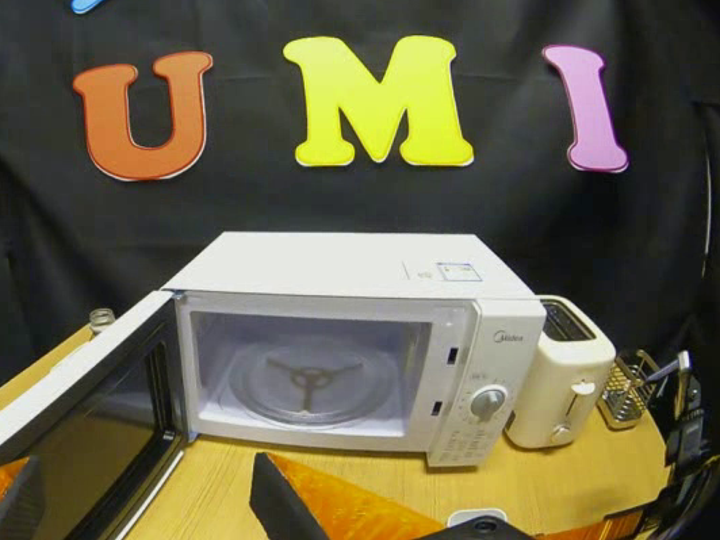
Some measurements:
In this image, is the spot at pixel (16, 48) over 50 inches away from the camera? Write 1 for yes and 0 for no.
0
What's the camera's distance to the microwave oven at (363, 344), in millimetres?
677 millimetres
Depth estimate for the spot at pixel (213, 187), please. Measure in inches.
30.1 inches
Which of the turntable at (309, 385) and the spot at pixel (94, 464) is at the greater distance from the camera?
the turntable at (309, 385)
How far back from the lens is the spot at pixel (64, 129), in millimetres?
681 millimetres
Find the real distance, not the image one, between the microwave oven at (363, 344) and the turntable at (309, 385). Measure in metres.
0.138 metres
